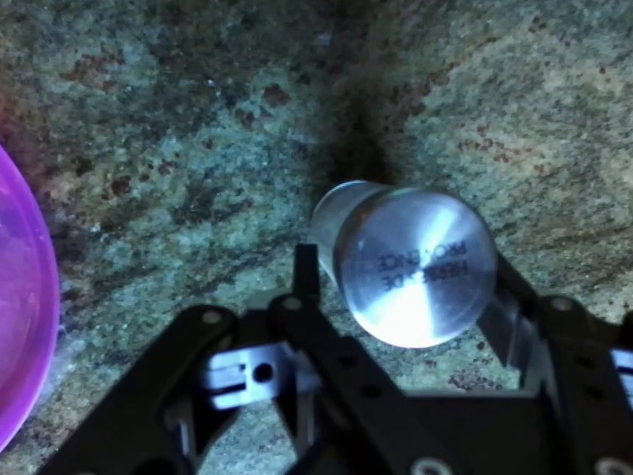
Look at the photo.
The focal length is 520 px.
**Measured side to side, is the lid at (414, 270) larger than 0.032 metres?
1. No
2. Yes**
2

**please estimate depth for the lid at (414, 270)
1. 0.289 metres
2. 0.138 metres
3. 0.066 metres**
2

